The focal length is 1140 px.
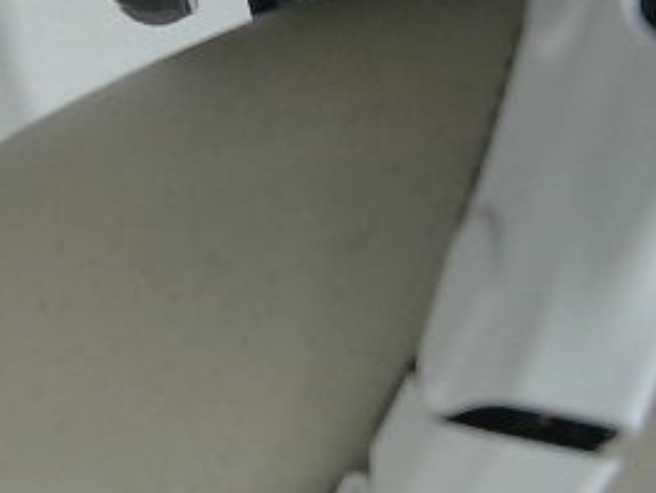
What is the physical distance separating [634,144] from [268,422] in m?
0.054

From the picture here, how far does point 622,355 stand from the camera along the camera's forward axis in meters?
0.088

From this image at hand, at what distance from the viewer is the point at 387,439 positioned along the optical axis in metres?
0.103

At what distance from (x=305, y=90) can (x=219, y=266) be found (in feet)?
0.067

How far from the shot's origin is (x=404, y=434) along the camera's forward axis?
0.099m

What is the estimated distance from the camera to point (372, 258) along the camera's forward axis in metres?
0.113

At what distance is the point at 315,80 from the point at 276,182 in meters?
0.012

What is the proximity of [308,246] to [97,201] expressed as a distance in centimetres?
2.6

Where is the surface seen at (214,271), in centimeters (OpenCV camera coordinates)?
(-1.2, 0.3, 11.8)

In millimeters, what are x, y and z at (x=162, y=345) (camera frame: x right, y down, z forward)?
(-18, 10, 120)

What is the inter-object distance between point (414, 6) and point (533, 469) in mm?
49

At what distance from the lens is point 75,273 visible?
0.125 m

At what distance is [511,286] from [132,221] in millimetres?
50

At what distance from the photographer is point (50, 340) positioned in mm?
125

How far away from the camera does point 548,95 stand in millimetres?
83

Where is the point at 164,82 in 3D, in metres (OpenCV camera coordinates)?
(-0.019, -0.019, 0.128)

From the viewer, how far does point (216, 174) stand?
11.9cm

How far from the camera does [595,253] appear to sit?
0.276 ft
